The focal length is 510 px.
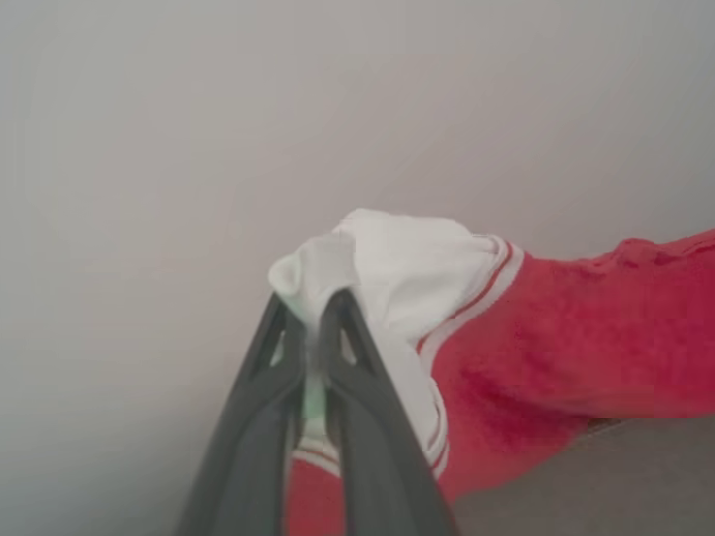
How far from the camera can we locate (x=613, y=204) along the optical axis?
1.291ft

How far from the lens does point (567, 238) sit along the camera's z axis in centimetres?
40.5

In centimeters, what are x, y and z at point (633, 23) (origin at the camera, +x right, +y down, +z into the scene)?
(16.3, -14.4, 29.6)

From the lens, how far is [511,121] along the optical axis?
1.062 ft

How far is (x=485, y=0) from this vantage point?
0.920 feet

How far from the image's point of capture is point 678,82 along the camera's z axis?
0.331 metres

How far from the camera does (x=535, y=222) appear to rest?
0.386 m

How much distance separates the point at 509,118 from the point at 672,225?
7.76 inches

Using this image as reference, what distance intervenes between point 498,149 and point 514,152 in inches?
0.52

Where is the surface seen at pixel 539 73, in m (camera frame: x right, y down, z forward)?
(0.111, -0.118, 0.307)

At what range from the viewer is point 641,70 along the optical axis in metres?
0.318

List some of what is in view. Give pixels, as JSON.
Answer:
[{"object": "garment", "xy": [655, 331]}, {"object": "white sleeve", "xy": [401, 263]}]

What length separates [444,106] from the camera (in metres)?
0.313

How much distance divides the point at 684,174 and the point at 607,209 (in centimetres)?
6.2
